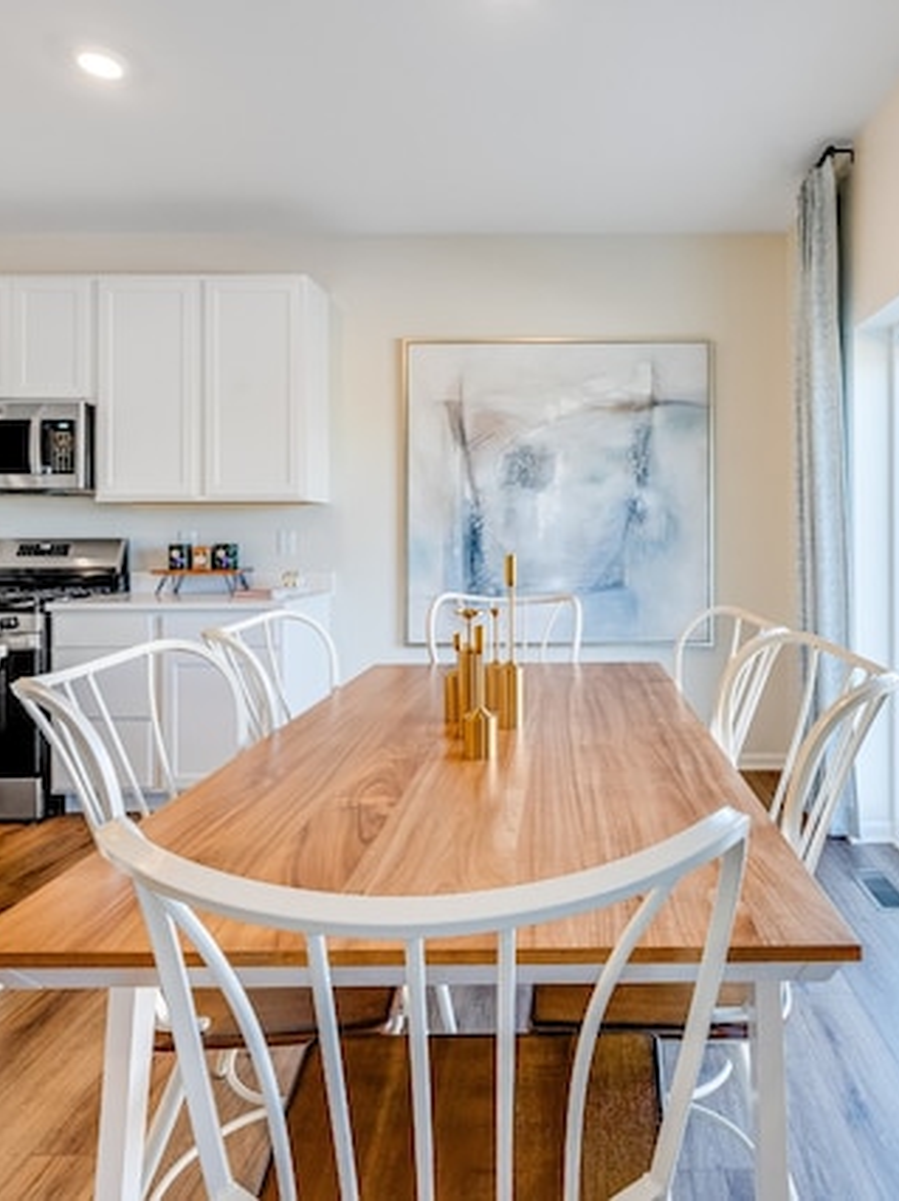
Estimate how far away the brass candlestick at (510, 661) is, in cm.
162.4
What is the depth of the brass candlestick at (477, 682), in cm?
140.3
